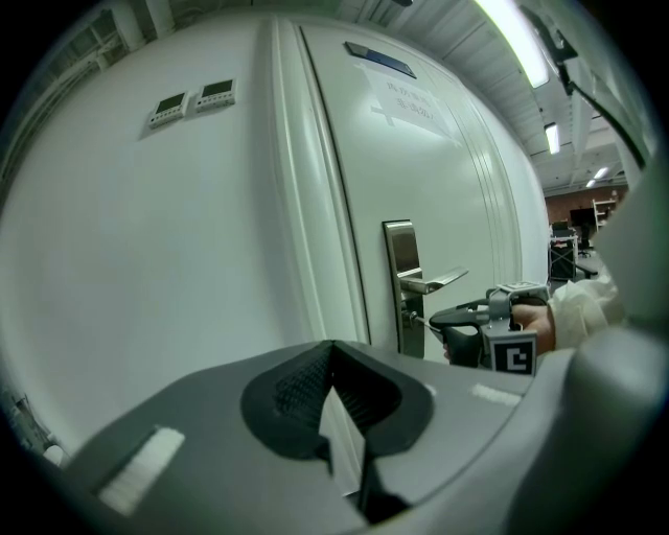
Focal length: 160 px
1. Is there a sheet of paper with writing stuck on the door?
Yes, on its upper part.
2. What distance separates the key at 416,318 from the camera?
about 29.6 cm
3. distance camera the lock plate at 399,251
about 28.0 cm
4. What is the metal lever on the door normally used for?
It is pressed down to unlatch and open the door.
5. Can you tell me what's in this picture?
A fisheye view from a gripper shows a white door with a metal handle, a second hand-held gripper working near the lock, and part of an indoor workspace in the background.
